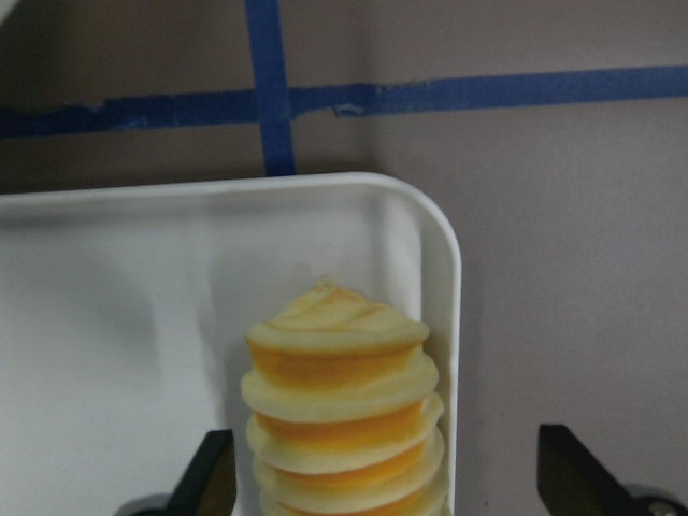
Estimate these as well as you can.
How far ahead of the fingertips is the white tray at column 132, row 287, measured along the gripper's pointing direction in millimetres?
18mm
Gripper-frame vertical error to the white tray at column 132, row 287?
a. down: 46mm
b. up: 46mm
b
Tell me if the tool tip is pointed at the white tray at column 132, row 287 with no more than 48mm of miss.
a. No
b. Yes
a
